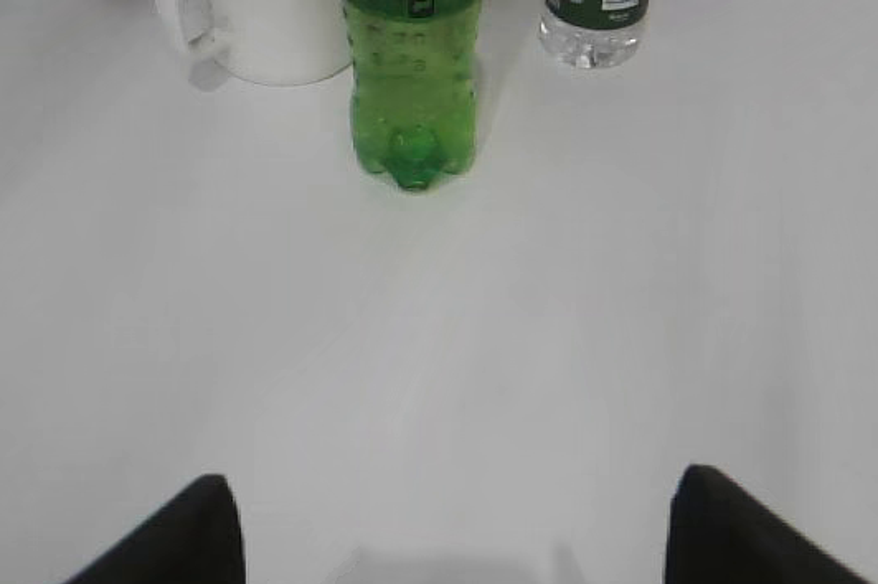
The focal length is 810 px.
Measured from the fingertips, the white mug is 14 inches away.
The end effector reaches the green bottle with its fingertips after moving 1 inch left, 2 inches up and 10 inches forward.
